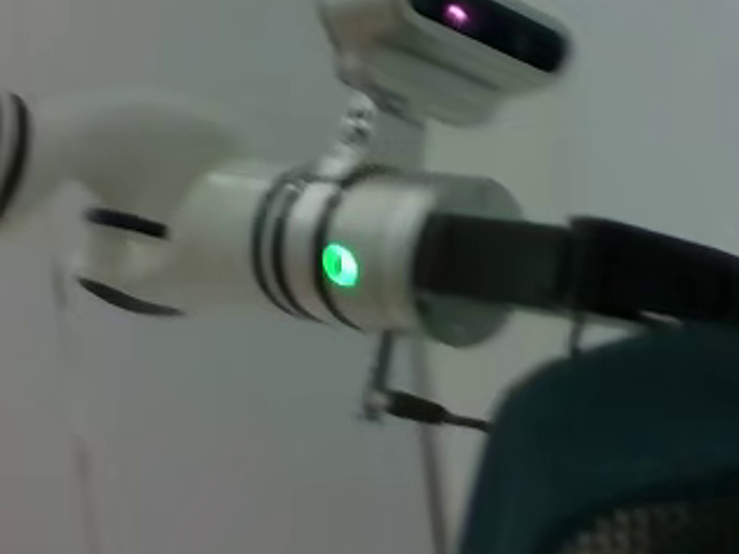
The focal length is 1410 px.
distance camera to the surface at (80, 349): 1.45 m.
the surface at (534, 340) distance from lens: 1.21 m.
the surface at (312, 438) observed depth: 1.52 m.
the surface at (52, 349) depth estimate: 1.45 m.
